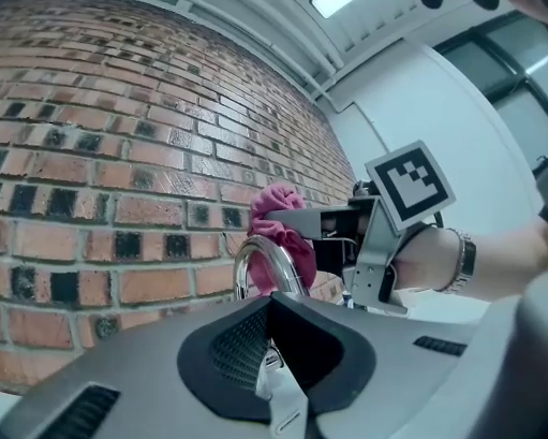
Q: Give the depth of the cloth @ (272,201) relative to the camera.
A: Approximately 190 mm.
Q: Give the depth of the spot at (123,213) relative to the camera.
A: Approximately 200 mm.
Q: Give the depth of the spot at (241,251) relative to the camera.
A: Approximately 217 mm.
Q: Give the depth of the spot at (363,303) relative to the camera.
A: Approximately 143 mm.
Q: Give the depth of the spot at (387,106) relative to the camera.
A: Approximately 1206 mm.
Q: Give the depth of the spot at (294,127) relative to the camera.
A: Approximately 809 mm.
